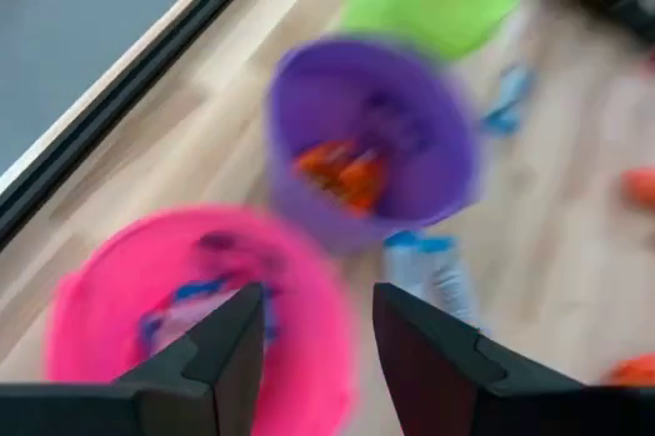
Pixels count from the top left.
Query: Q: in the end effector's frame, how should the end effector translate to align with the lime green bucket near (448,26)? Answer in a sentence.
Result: The planar move that aligns the end effector with the lime green bucket near (448,26) is 115 mm right and 96 mm up.
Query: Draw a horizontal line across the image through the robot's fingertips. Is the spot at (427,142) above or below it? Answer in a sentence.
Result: The spot at (427,142) appears above the robot's fingertips in the image.
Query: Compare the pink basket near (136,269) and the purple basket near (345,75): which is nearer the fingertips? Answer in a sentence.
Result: Of the two candidates, the pink basket near (136,269) and the purple basket near (345,75), the one nearest the TCP is the pink basket.
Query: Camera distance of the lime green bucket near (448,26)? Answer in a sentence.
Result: In this image, the depth of the lime green bucket near (448,26) is roughly 307 mm.
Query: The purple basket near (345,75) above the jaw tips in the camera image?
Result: Yes.
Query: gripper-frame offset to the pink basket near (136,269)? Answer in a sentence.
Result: The TCP reaches the pink basket near (136,269) after a tool-frame translation of 94 mm left, 45 mm down and 113 mm forward.
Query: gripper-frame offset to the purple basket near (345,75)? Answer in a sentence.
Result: Measured from the fingertips in the gripper's own frame, the purple basket near (345,75) lies 36 mm right, 60 mm up and 234 mm forward.
